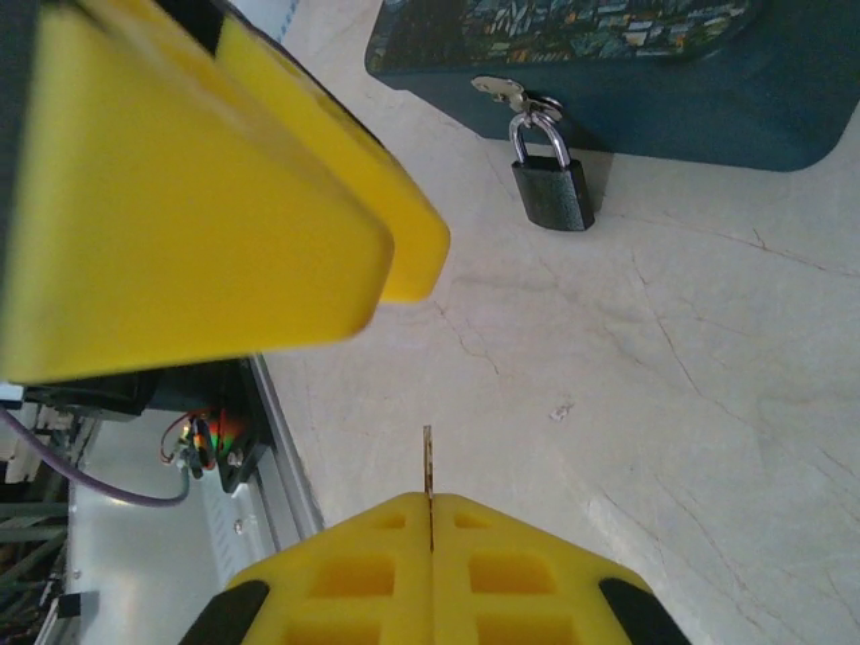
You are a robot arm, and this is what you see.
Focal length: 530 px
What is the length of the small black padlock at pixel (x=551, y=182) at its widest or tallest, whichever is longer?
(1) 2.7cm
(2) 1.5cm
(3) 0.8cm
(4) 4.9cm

(4) 4.9cm

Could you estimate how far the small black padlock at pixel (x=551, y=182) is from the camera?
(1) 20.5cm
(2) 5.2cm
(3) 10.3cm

(1) 20.5cm

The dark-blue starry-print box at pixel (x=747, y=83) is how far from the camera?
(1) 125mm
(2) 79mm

(1) 125mm

